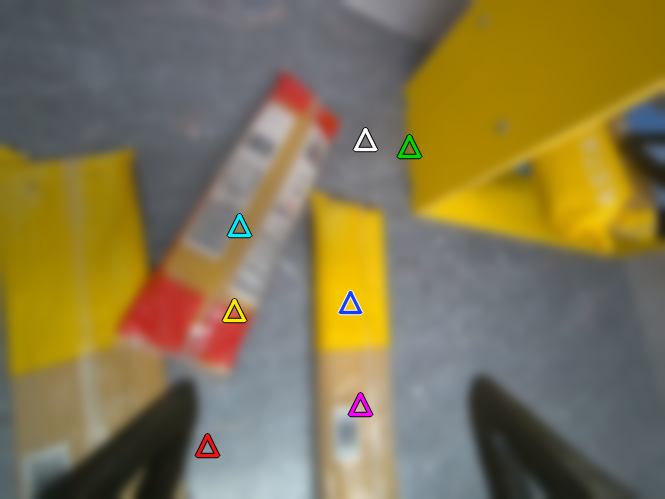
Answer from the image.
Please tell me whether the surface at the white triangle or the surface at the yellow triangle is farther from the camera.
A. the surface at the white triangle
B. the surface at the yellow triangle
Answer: A
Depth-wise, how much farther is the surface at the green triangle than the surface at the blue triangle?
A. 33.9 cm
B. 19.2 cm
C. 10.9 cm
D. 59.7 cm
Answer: C
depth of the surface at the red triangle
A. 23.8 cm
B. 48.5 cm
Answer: A
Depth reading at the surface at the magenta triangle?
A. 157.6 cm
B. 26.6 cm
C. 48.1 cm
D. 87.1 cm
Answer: B
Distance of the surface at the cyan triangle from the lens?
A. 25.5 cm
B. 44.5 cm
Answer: A
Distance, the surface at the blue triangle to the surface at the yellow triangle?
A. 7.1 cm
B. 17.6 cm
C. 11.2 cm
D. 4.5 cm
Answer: C
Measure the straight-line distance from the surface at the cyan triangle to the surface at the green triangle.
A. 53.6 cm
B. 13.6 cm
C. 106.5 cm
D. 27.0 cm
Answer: D
